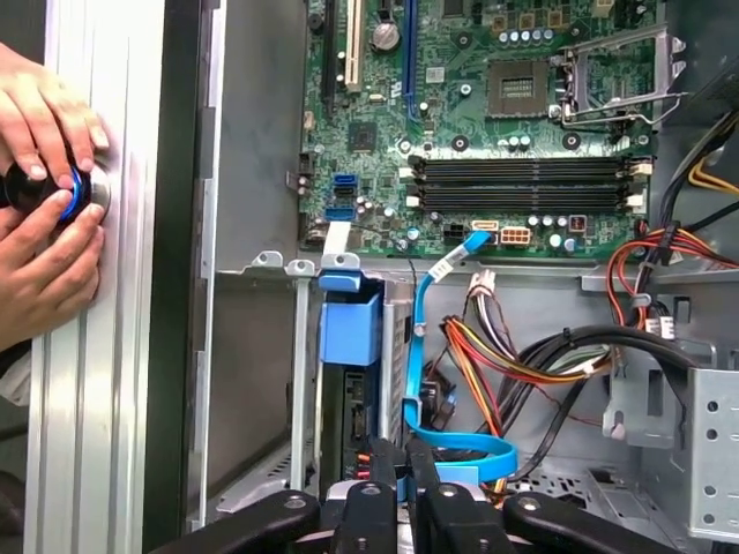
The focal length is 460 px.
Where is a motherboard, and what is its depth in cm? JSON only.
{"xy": [460, 115], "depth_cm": 32.5}
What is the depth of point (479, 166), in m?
0.32
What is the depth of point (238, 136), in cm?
26.5
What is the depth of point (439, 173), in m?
0.32
